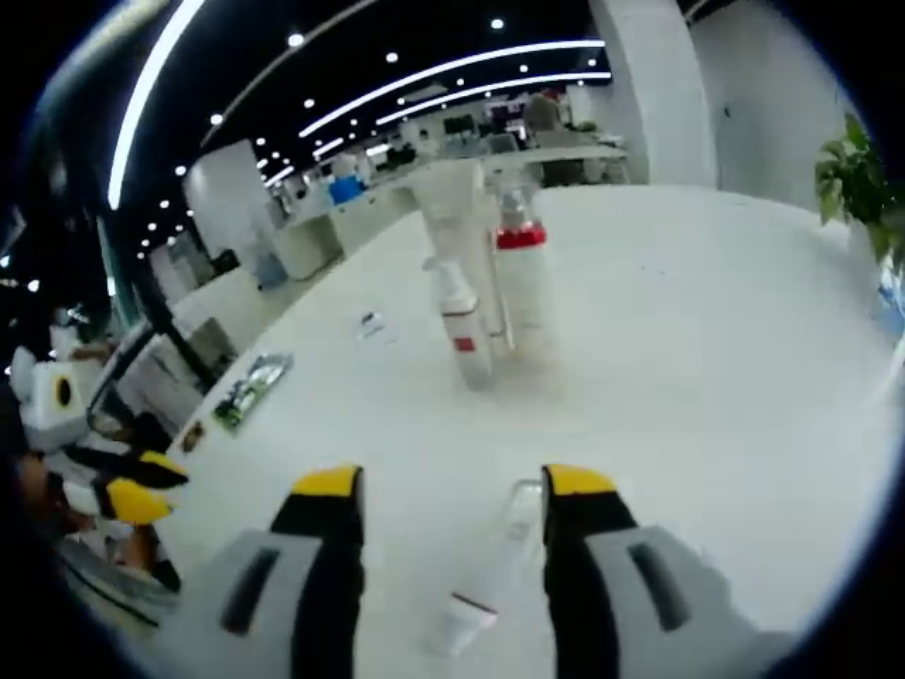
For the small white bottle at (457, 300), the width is 2.7 centimeters.
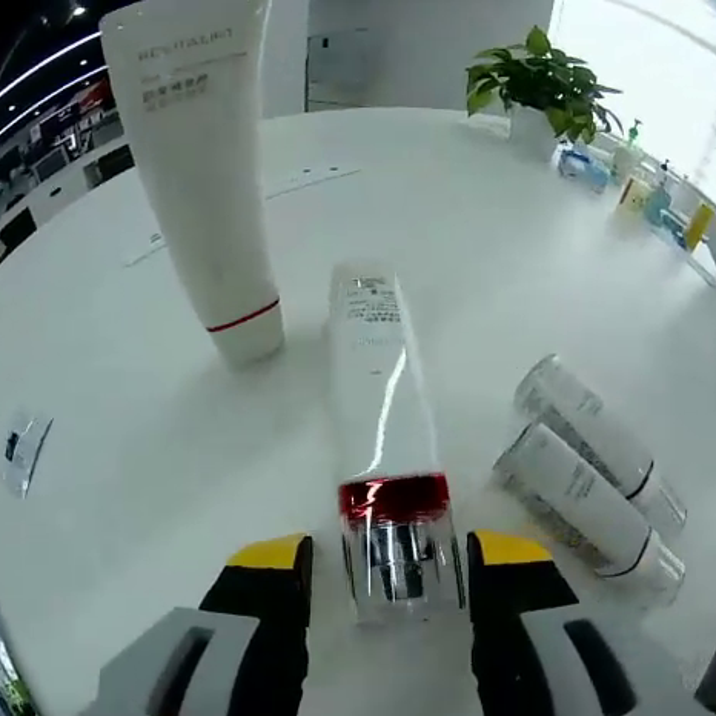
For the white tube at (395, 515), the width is 3.4 centimeters.
